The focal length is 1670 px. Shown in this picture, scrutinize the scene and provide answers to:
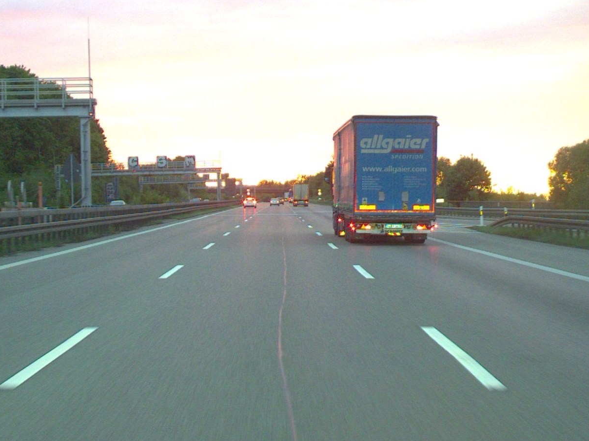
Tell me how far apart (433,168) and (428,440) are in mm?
40477

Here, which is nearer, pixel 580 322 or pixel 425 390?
pixel 425 390

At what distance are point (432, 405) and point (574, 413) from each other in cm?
105

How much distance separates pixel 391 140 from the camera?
166ft

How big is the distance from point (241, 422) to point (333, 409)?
997 millimetres

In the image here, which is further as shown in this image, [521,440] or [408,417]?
[408,417]

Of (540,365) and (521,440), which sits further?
(540,365)

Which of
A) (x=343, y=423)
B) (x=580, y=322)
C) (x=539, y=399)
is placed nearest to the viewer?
(x=343, y=423)

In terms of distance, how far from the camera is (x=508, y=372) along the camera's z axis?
14511 millimetres

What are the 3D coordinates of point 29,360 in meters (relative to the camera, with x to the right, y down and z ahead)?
(-2.45, 1.29, 15.45)

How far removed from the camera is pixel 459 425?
36.9ft

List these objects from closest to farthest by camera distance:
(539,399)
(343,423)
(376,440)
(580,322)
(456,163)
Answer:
(376,440)
(343,423)
(539,399)
(580,322)
(456,163)

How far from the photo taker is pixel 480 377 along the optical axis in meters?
14.1

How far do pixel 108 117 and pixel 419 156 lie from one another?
95.6 feet

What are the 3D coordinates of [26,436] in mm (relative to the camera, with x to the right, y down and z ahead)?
(-1705, 1367, 10629)

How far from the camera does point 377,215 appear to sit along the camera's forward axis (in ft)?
166

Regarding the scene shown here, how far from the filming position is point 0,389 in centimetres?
1313

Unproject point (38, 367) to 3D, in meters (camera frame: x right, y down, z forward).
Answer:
(-2.26, 1.29, 14.78)

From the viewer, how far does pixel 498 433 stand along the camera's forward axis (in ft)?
35.7

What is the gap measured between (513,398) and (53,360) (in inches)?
185

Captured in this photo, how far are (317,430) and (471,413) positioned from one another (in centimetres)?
147

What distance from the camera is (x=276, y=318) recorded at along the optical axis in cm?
2083

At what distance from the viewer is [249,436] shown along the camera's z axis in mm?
10774
